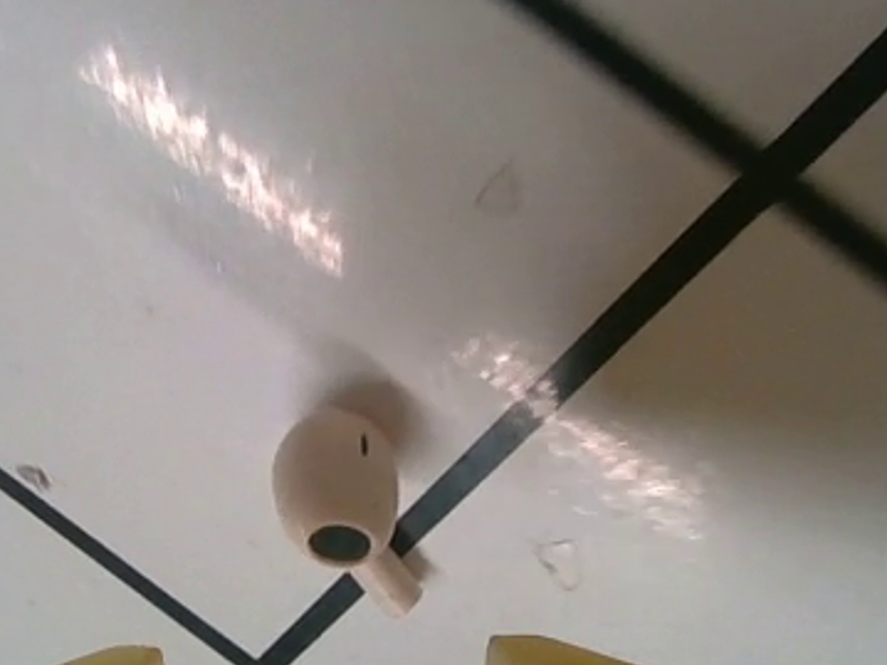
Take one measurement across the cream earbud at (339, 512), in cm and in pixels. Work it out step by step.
Actual size: about 1.4 cm
Edges: (283, 523), (400, 502)
Size in pixels = sqrt((400 - 283)^2 + (523 - 502)^2) = 119 px
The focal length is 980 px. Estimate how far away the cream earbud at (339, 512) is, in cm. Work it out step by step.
Distance from the camera = focal length * actual size / size in pixels = 980 * 1.4 / 119 = 11.5 cm
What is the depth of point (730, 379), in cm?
10.1
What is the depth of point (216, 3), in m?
0.101
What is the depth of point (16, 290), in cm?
12.8
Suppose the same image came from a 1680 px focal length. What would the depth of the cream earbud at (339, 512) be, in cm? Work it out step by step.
Distance from the camera = focal length * actual size / size in pixels = 1680 * 1.4 / 119 = 19.8 cm
